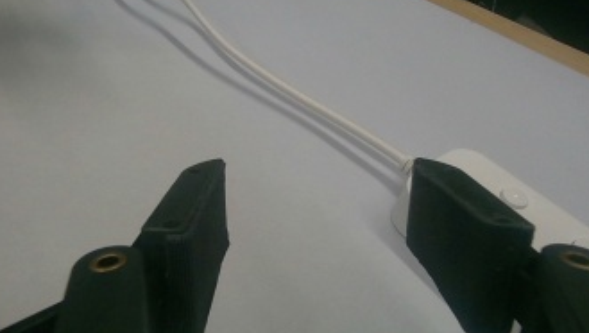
For the point at (475, 158) versus the point at (174, 326), closer to the camera is the point at (174, 326).
The direct distance between the point at (301, 203) and the point at (174, 326) works out to 0.178 m.
The depth of the point at (226, 67) is 0.345 m.
The point at (222, 120) lies at roughly 0.294 m from the camera.
